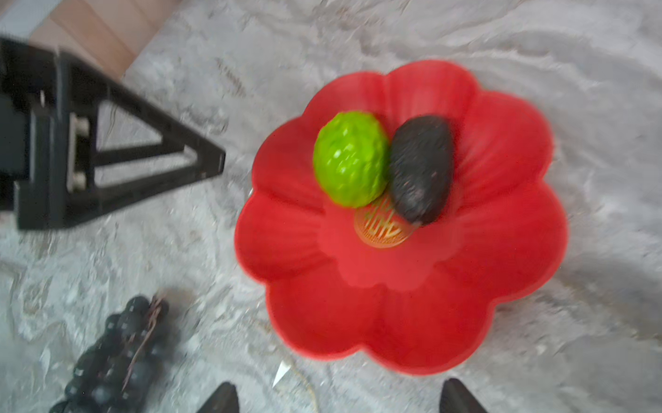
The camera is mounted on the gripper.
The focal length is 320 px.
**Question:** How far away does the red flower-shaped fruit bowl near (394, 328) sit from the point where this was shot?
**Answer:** approx. 8.8 inches

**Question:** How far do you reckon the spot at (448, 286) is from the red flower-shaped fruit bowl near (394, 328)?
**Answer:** approx. 2.0 inches

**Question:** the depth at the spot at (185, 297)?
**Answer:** approx. 12.9 inches

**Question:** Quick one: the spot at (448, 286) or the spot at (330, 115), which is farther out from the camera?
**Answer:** the spot at (330, 115)

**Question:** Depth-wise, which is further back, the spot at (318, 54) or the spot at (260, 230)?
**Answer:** the spot at (318, 54)

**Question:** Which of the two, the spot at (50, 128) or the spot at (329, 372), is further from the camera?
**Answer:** the spot at (329, 372)

